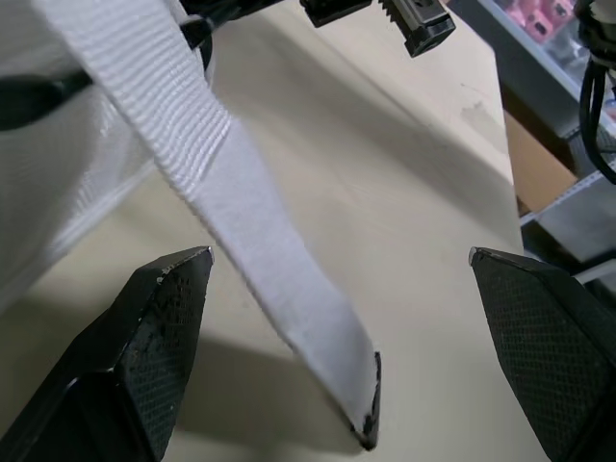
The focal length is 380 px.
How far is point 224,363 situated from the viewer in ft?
0.297

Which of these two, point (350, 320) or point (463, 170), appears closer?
point (350, 320)

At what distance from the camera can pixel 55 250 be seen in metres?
0.082

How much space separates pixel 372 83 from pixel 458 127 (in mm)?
81

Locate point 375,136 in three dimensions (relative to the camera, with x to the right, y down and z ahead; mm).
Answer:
(35, -49, 196)

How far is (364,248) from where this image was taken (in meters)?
0.143

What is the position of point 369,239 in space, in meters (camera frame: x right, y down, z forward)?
(0.024, 0.003, 0.148)

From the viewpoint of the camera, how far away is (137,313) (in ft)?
0.209

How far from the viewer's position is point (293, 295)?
85 mm

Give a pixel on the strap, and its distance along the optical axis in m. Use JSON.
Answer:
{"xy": [230, 220], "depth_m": 0.074}

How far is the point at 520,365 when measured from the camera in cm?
7.8

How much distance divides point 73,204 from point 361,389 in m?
0.082

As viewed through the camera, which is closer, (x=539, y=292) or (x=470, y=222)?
(x=539, y=292)

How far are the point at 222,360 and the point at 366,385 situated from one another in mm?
38

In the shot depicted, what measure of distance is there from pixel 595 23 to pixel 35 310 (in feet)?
0.868

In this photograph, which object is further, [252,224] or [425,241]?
[425,241]

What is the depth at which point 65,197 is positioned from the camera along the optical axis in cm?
8.2

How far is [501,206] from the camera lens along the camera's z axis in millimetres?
236
